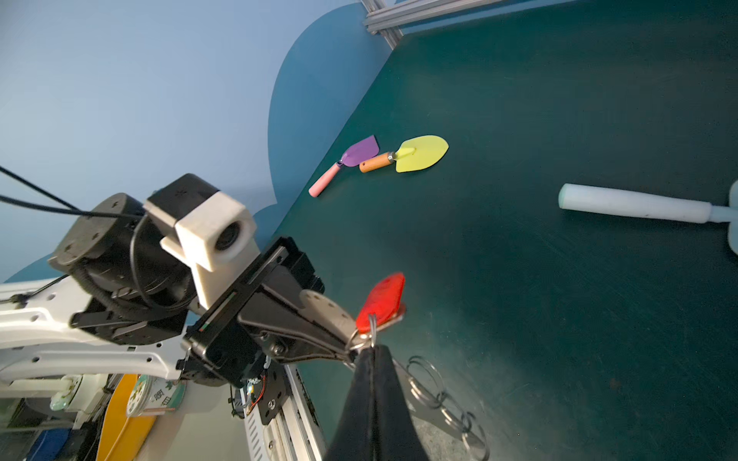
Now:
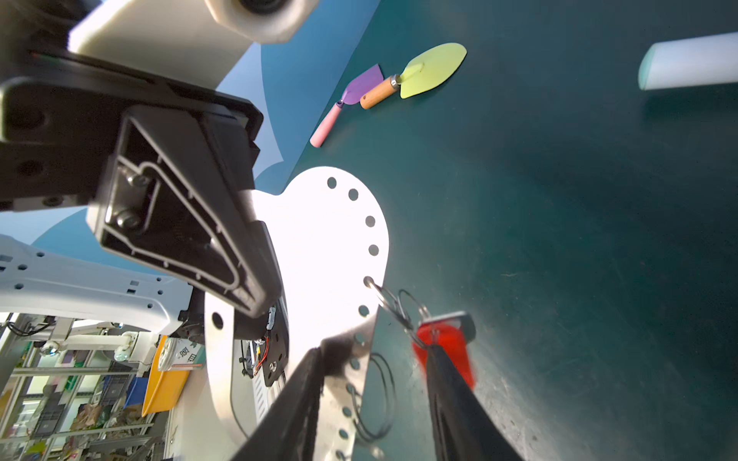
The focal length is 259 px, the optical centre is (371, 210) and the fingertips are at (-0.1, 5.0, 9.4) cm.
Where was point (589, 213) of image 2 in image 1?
[533, 282]
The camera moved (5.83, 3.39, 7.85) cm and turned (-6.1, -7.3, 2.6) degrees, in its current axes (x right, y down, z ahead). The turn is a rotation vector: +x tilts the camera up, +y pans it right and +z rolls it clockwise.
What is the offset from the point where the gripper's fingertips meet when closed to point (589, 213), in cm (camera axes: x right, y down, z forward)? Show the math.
Match in image 1: (533, 282)
Lens distortion: small, but non-square pixels can throw off triangulation
Depth ≈ 18.6 cm
Right of the camera = (x − centre x) × depth / focal length = (589 − 371) × 18.6 / 259 = 15.7 cm
Down from the camera = (y − centre y) × depth / focal length = (213 − 210) × 18.6 / 259 = 0.2 cm
Offset = (right, down, depth) − fingertips = (15.7, 0.2, 18.6) − (-0.1, 5.0, 9.4) = (15.8, -4.8, 9.2) cm
Would closing now pinch that exact spot? no
